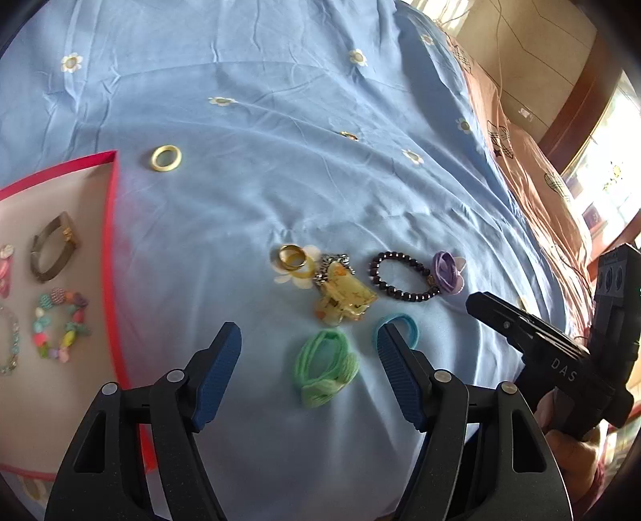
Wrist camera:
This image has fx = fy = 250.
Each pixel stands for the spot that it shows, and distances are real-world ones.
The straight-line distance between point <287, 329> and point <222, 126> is 25 cm.
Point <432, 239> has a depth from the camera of 26 cm.
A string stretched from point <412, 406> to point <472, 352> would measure 16 cm.
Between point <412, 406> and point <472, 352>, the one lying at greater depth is point <472, 352>.
